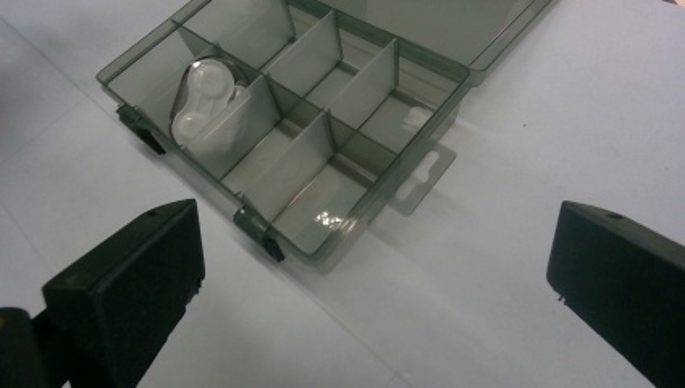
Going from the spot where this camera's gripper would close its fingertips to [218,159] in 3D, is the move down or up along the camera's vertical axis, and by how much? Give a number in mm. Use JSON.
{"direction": "up", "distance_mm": 27}

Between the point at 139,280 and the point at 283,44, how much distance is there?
9.48 inches

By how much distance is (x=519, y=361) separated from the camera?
16.1 centimetres

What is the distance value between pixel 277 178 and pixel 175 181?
0.089 m

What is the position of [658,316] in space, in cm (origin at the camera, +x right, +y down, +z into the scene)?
(5.8, 2.3, 6.4)

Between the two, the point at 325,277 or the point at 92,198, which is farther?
the point at 92,198

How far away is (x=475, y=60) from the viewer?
23.8 centimetres

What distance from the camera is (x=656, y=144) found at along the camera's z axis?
0.648 ft

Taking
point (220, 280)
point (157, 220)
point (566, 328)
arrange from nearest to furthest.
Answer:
point (157, 220)
point (566, 328)
point (220, 280)

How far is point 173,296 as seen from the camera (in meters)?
0.076

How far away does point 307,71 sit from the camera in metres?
0.233

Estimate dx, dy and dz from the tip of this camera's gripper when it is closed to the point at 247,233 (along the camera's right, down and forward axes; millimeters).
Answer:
(-56, 14, 64)

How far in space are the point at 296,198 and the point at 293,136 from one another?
0.149 ft

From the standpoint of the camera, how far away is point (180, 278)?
7.8 cm

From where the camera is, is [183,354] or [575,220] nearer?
[575,220]

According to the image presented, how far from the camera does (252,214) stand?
0.545ft

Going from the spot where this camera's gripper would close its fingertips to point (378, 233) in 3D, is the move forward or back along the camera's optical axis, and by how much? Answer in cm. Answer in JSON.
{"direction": "forward", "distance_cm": 8.4}

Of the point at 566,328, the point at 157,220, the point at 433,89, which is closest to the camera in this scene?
the point at 157,220

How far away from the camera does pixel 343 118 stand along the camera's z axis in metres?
0.205

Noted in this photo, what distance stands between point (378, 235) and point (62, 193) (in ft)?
0.718

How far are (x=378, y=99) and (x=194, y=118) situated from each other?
0.372ft

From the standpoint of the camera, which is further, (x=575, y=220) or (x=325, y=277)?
(x=325, y=277)

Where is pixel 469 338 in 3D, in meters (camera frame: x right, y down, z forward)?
(0.061, 0.070, 0.168)

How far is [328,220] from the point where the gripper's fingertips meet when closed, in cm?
9.2

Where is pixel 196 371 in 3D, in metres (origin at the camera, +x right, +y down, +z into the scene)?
(-0.074, 0.091, 0.178)

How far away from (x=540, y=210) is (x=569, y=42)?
13.0 cm

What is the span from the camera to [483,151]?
210 millimetres
